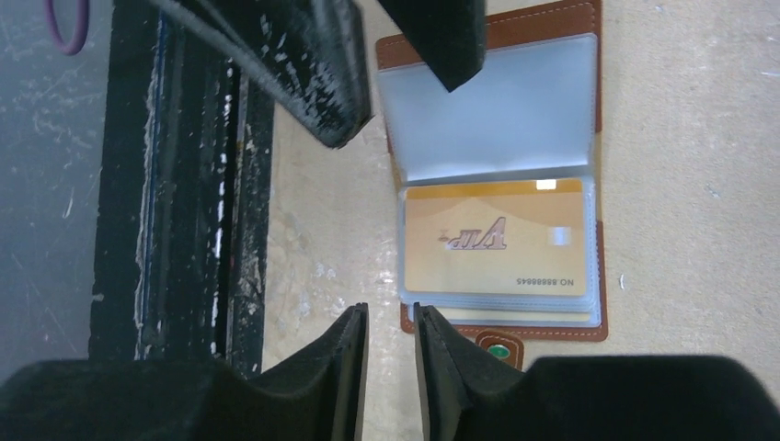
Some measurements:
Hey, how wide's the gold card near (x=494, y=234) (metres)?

Approximately 0.054 m

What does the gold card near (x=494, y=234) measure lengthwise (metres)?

Approximately 0.086 m

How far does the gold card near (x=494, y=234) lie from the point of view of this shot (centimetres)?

Approximately 19.5 cm

